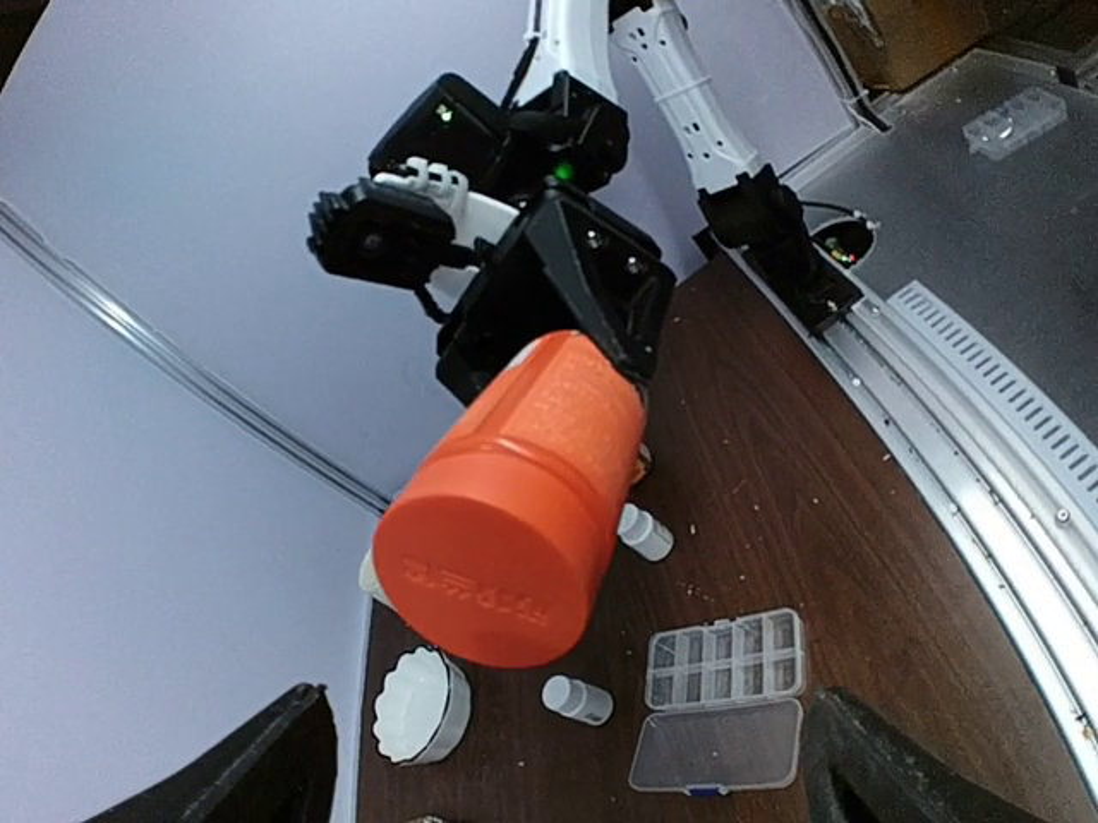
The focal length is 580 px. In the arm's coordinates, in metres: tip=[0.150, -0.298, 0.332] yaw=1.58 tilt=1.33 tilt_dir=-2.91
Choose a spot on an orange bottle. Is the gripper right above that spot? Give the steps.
Orange bottle: at (493, 547)
Where the gripper would land: (920, 803)
Offset right in the picture: about -0.009 m
Offset up in the picture: about 0.036 m
Picture right, in the arm's axes = (cos(yaw), sin(yaw)) = (cos(1.58), sin(1.58)) = (-0.009, 1.000)
Picture up, in the arm's axes = (-sin(yaw), cos(yaw)) = (-1.000, -0.009)
Move = offset right * picture right + offset up * picture up = -0.009 * (-0.009, 1.000) + 0.036 * (-1.000, -0.009) = (-0.036, -0.009) m
Target = tip + move = (0.150, -0.298) + (-0.036, -0.009) = (0.114, -0.307) m
Length of the move = sqrt((-0.036)^2 + (-0.009)^2) = 0.037 m
Lined up (within 0.02 m)? 0.037 >= 0.02, so no
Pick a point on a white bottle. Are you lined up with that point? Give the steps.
White bottle: at (573, 698)
Where the gripper would land: (920, 803)
Offset right in the picture: about -0.228 m
Offset up in the picture: about 0.131 m
Picture right, in the arm's axes = (cos(yaw), sin(yaw)) = (cos(1.58), sin(1.58)) = (-0.009, 1.000)
Picture up, in the arm's axes = (-sin(yaw), cos(yaw)) = (-1.000, -0.009)
Move = offset right * picture right + offset up * picture up = -0.228 * (-0.009, 1.000) + 0.131 * (-1.000, -0.009) = (-0.129, -0.229) m
Target = tip + move = (0.150, -0.298) + (-0.129, -0.229) = (0.021, -0.527) m
Length of the move = sqrt((-0.129)^2 + (-0.229)^2) = 0.263 m
Lined up (within 0.02 m)? 0.263 >= 0.02, so no
